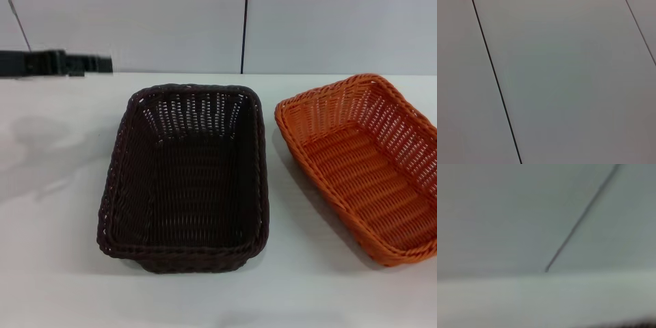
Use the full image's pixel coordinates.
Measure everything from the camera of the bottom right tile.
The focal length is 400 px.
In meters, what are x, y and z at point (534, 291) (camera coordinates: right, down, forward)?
(-0.015, 0.060, 0.528)

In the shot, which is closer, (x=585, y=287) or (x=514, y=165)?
(x=514, y=165)

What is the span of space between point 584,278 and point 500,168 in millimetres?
286

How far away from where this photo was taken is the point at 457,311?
43.7 cm

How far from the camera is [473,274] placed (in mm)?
478

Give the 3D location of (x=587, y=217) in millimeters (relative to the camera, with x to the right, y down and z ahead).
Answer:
(51, -36, 502)

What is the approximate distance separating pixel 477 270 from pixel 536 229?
8.5cm

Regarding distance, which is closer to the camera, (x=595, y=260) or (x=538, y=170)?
(x=538, y=170)

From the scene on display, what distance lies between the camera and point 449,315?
16.87 inches

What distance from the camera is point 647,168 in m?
0.486

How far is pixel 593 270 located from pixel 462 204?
0.986ft

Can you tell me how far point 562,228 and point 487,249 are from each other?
100 mm

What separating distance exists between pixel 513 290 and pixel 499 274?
0.088 ft

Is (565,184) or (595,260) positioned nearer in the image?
(565,184)

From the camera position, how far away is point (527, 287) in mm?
526

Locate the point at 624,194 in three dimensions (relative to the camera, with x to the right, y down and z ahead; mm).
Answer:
(100, -66, 505)

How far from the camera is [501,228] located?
43.7 cm

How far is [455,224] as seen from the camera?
0.396 meters

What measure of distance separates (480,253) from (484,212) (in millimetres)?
67

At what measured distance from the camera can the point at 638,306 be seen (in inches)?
24.50

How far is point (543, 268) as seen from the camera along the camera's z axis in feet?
1.810
